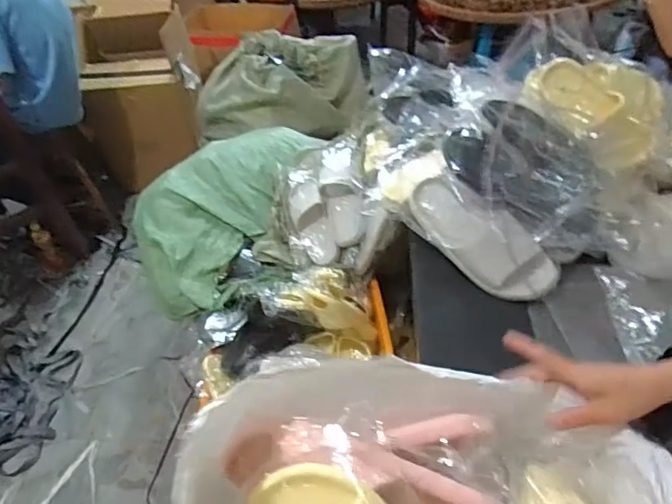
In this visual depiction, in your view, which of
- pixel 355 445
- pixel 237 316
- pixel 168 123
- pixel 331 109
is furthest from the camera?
pixel 168 123

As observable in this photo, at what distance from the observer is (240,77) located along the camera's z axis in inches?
68.03

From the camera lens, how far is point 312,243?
4.393ft

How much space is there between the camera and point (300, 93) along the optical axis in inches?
68.01

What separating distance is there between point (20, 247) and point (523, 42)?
1968 mm

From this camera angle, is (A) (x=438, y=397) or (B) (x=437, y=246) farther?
(B) (x=437, y=246)

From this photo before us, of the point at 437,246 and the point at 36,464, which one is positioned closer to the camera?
the point at 437,246

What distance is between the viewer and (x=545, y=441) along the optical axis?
495 millimetres

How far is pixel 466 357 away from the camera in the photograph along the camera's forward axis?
73.8cm

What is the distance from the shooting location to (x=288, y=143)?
1542 millimetres

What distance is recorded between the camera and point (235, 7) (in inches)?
96.75

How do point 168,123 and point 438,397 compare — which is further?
point 168,123

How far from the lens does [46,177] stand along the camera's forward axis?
6.350ft

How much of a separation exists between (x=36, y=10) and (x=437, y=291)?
5.289 feet

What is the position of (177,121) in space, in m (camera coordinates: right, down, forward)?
(-0.645, -0.517, 2.076)

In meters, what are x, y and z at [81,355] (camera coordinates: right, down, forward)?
(-0.871, 0.360, 1.640)

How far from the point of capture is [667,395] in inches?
17.79

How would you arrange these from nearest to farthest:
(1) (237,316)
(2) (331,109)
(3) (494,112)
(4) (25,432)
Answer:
1. (3) (494,112)
2. (1) (237,316)
3. (4) (25,432)
4. (2) (331,109)

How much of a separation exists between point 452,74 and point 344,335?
0.691 m

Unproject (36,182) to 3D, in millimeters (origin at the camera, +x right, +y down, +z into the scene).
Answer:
(-1162, -258, 1942)

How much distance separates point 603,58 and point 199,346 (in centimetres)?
101.3

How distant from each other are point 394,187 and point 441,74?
406 millimetres

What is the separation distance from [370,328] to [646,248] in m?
0.654
